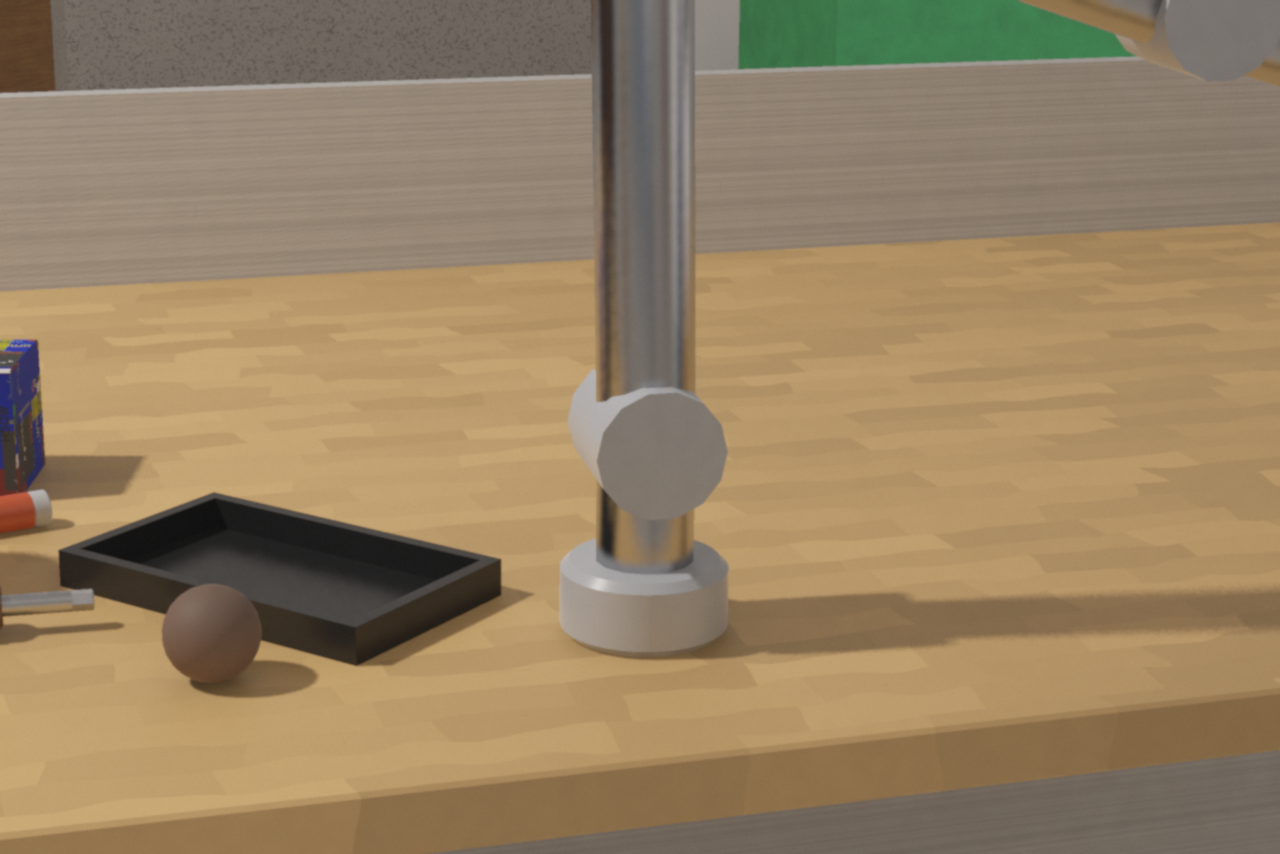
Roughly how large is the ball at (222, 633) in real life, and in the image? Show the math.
Physical span ≈ 4.2 cm
Edge pixels: (162, 633), (261, 633)
Apparent span = 261 - 162 = 99 px
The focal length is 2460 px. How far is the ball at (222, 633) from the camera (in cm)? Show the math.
Distance from the camera = focal length * physical span / apparent span = 2460 * 4.2 / 99 = 104.4 cm
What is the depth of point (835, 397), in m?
1.525
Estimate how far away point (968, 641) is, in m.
1.129
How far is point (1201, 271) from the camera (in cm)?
187.7
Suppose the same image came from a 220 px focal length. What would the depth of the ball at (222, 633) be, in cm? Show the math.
Distance from the camera = focal length * physical span / apparent span = 220 * 4.2 / 99 = 9.3 cm
